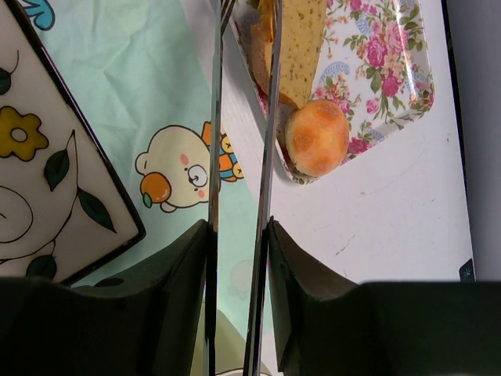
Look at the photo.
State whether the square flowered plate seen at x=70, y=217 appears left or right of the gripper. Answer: Left
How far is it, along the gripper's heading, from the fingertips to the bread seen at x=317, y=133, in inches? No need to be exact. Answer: Around 5 in
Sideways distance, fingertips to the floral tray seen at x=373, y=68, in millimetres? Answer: Right: 133 mm
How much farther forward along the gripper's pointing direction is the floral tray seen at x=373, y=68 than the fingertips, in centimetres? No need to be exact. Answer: Around 22 cm
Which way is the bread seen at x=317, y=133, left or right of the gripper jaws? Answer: Right
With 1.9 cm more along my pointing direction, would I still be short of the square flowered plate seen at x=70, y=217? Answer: Yep
